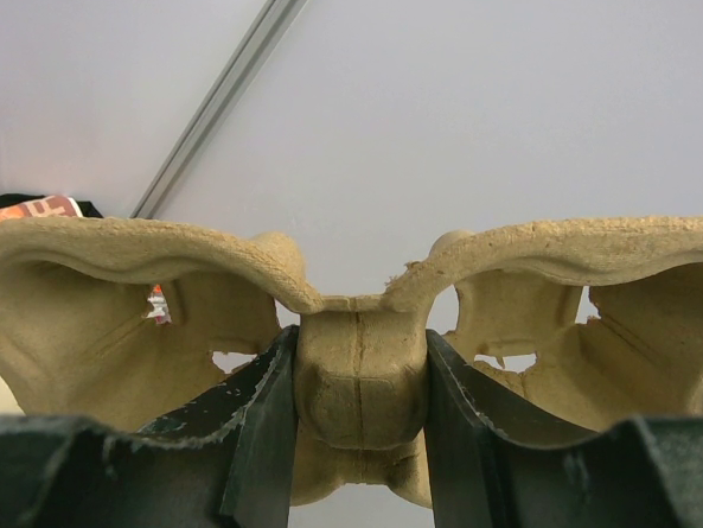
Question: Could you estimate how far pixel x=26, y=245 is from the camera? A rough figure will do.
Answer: It's roughly 11 centimeters from the lens.

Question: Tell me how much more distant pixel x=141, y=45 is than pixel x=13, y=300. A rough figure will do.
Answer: 47 centimeters more distance.

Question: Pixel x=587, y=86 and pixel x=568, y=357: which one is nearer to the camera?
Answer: Pixel x=568, y=357.

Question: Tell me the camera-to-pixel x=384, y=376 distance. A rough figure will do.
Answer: 11 centimeters, roughly.

